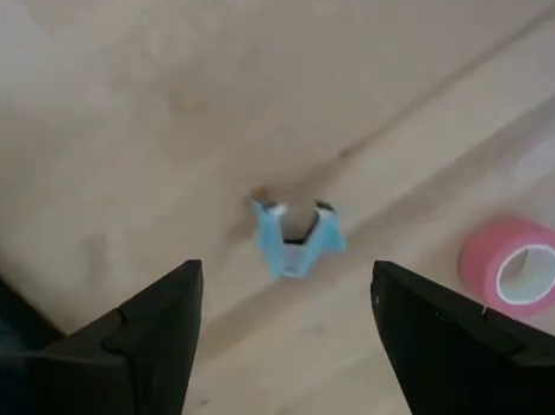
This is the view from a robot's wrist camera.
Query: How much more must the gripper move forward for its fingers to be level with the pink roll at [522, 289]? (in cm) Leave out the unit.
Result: 11.5
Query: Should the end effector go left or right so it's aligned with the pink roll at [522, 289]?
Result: right
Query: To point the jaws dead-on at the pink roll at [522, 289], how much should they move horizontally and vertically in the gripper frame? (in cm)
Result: right 16.4 and down 7.8
